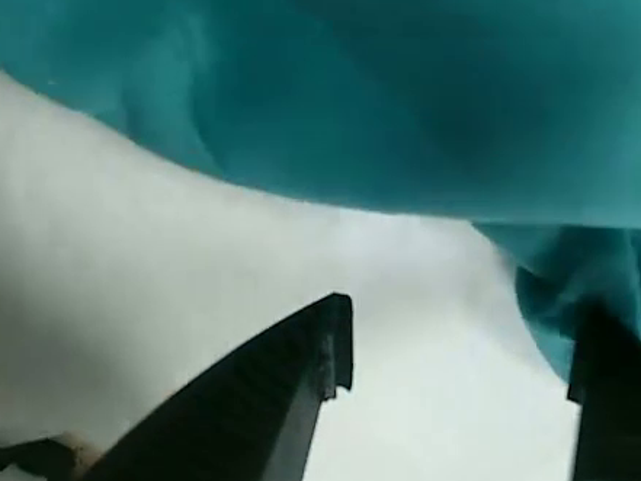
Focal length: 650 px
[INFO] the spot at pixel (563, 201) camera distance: 12 cm
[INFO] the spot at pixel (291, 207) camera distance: 14 cm
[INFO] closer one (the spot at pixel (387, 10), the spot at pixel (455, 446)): The spot at pixel (387, 10)
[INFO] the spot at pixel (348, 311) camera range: 13 cm
